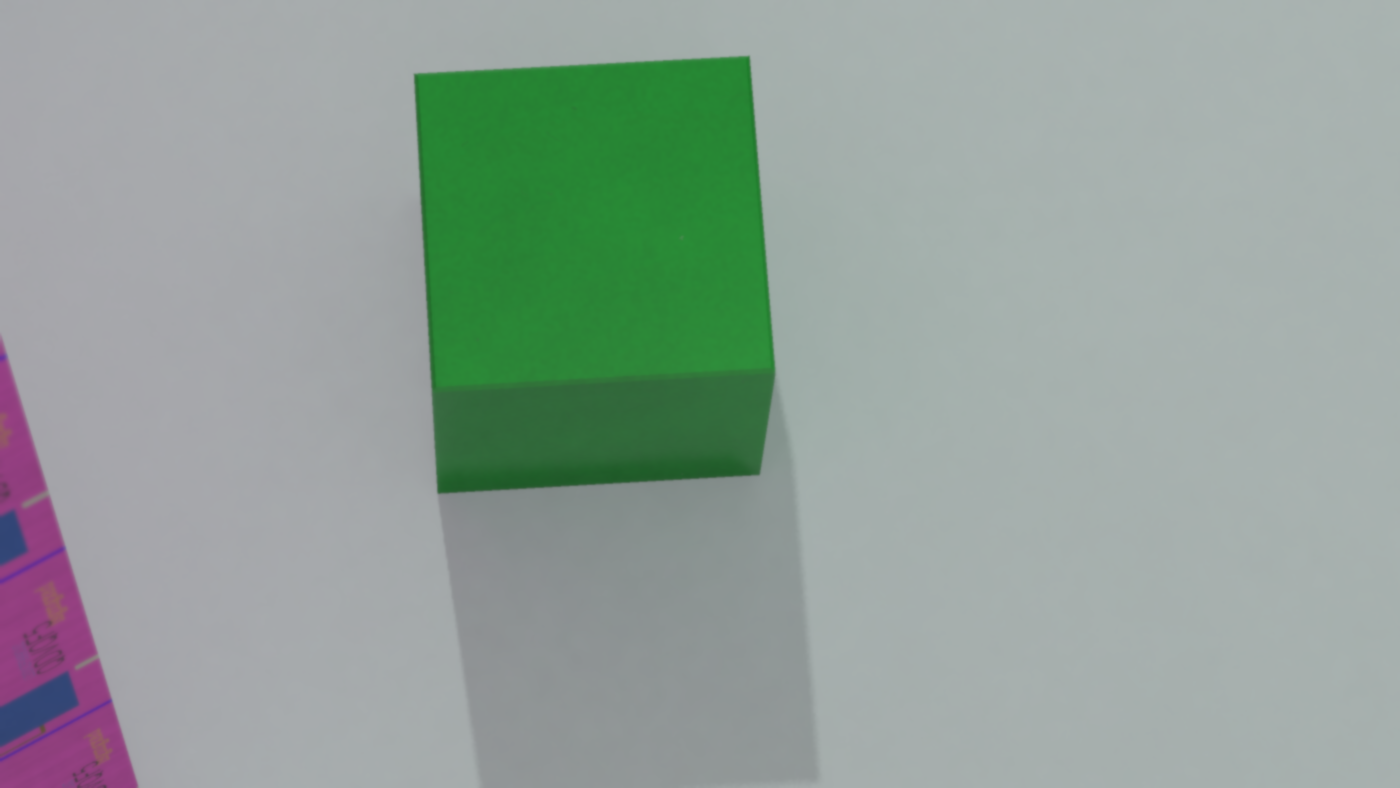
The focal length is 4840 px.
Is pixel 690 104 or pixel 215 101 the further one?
pixel 215 101

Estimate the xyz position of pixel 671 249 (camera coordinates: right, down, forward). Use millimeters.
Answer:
(-3, -17, 583)

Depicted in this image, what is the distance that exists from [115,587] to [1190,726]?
0.137 metres

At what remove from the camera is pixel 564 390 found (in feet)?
1.902

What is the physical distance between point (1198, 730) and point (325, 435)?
11.7cm

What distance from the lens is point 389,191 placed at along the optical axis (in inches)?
24.75

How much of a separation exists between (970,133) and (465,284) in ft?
0.280

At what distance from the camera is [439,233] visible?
58.3 cm

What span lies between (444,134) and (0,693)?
4.32 inches

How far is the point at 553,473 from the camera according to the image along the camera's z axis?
0.610 metres

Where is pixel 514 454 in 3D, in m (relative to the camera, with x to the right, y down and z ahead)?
(-0.023, 0.008, 0.602)

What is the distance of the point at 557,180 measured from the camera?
58.6 cm

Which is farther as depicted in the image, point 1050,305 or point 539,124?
point 1050,305

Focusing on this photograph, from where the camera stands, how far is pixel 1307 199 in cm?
63.3

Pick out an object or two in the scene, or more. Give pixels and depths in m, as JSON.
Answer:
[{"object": "block", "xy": [594, 273], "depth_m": 0.582}]

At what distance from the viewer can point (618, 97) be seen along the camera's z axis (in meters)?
0.589

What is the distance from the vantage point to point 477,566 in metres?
0.613

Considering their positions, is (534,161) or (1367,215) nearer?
(534,161)
